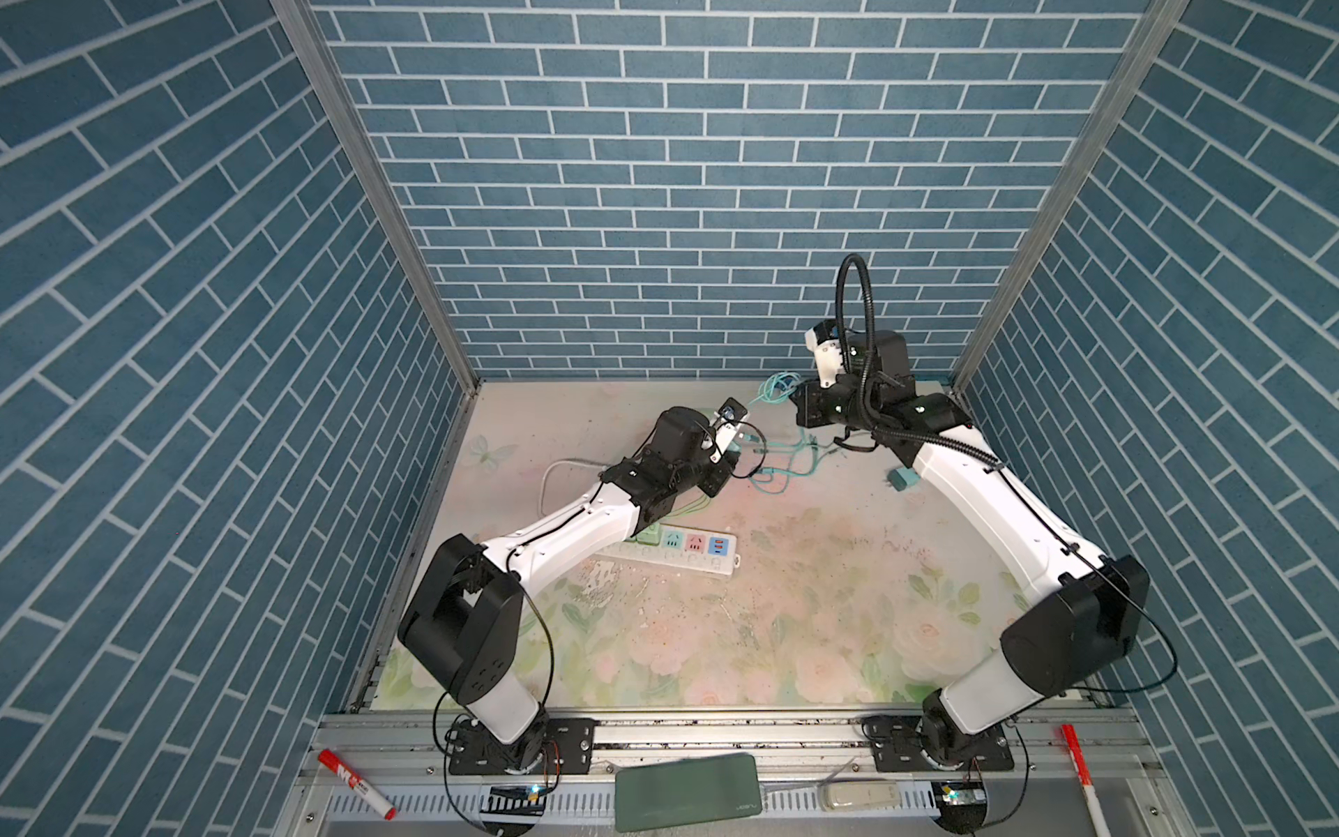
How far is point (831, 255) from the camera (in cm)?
102.6
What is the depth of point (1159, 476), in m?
0.735
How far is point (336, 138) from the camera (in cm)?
82.3
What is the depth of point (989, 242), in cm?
100.9
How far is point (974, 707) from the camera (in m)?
0.609
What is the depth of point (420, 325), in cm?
107.0
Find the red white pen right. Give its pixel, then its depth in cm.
(1084, 772), 72.3 cm
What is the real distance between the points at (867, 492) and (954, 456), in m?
0.537
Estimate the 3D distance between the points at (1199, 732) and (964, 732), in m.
0.341
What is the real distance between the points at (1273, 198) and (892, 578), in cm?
70.6
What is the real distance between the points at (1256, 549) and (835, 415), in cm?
50.8
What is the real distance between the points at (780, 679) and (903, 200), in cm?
86.1
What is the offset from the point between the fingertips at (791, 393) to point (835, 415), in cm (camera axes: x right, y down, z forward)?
3.6, 3.8, -12.1
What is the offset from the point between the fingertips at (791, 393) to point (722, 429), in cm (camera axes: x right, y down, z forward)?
-11.5, 5.7, -8.3
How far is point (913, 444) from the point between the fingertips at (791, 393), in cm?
28.2
